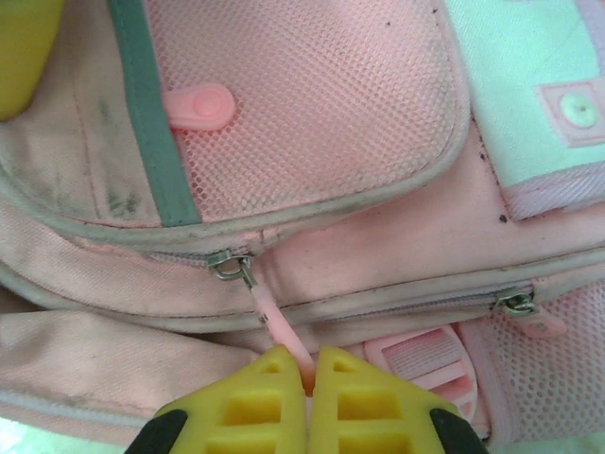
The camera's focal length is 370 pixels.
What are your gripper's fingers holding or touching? They are pinching the end of a pink zipper pull.
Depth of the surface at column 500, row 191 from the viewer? 11.9 centimetres
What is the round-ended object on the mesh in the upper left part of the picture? It is a pink rubbery pull tab.
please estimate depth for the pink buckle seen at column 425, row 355 11.9 centimetres
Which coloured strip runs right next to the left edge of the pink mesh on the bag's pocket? A grey-green fabric strip runs next to the left edge of the mesh.
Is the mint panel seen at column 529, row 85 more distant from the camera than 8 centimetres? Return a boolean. true
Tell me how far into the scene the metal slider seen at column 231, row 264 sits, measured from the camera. 10.7 centimetres
